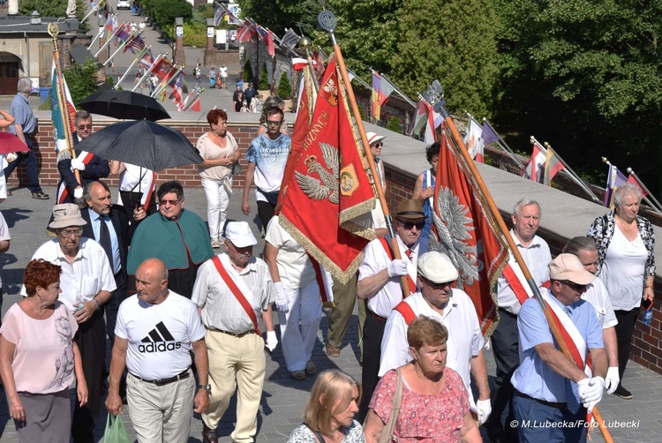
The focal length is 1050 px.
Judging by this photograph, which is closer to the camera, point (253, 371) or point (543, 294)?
point (543, 294)

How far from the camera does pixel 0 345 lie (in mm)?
6641

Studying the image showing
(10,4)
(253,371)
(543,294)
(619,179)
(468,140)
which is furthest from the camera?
(10,4)

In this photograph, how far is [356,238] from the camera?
827 centimetres

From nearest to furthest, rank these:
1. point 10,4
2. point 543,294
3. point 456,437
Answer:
point 456,437 → point 543,294 → point 10,4

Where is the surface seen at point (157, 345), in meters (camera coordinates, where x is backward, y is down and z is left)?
(-6.72, 0.80, 1.12)

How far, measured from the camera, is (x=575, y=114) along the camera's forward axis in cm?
3825

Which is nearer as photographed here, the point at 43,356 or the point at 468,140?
the point at 43,356

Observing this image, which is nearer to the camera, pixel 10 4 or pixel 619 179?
pixel 619 179

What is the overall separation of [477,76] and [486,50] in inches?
37.9

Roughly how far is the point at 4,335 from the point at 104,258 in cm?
133

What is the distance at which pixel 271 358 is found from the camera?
386 inches

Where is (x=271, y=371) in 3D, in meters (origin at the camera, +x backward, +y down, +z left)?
(-9.44, 1.35, 0.54)

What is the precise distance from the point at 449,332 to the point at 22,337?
8.90 ft

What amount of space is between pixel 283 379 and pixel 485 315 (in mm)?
2645

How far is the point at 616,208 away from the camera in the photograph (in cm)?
849

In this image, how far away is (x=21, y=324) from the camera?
6664 mm

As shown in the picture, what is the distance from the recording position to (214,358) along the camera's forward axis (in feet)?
25.2

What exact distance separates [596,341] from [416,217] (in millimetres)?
1509

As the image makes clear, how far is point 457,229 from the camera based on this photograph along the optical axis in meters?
7.30

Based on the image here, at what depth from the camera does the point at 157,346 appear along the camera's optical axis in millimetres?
6727

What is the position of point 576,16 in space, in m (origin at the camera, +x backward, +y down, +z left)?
(-31.61, -6.21, -7.43)

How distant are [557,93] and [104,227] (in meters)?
27.0
